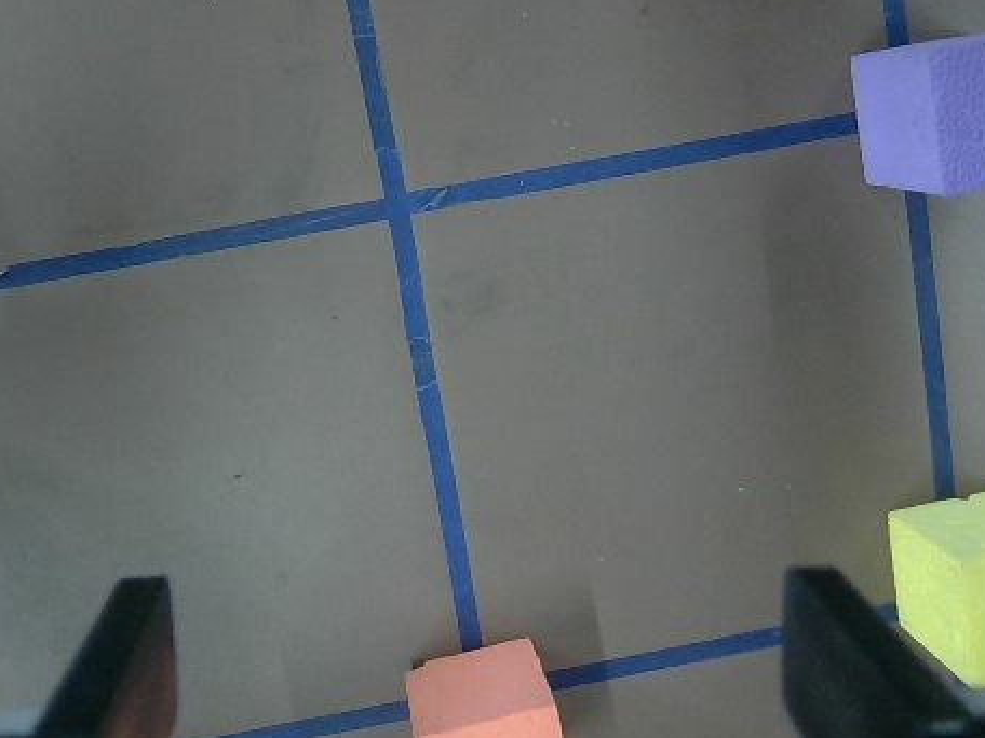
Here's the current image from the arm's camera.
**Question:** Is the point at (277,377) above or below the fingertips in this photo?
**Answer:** above

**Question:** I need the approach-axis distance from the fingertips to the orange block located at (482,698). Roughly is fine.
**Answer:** 26 centimeters

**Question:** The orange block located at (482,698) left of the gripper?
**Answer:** nope

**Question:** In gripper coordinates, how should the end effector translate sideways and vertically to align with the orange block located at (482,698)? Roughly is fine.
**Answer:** right 2 centimeters, then down 17 centimeters

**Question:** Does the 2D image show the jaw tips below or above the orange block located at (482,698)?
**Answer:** above

